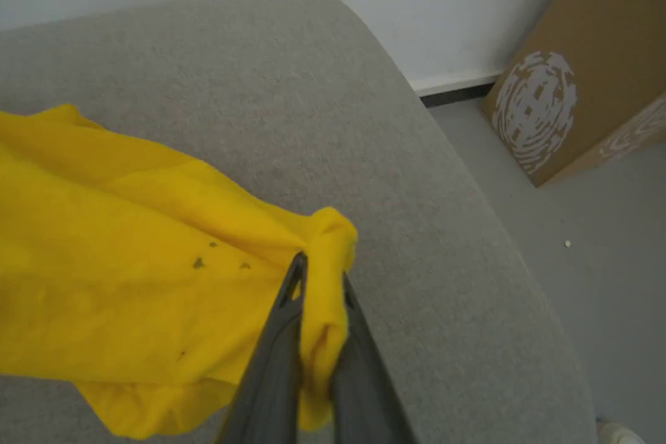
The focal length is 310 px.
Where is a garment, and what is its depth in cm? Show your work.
Location: (108, 258)
Edge pixels: (75, 385), (162, 145)
Size in the image = √((162 − 75)² + (385 − 145)²) = 255 px
Physical size ≈ 13.3 cm
Depth = focal length × physical size ÷ size in the image = 310 × 13.3 ÷ 255 = 16.2 cm
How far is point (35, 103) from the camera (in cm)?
21.7
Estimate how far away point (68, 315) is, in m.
0.141
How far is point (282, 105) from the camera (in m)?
0.241
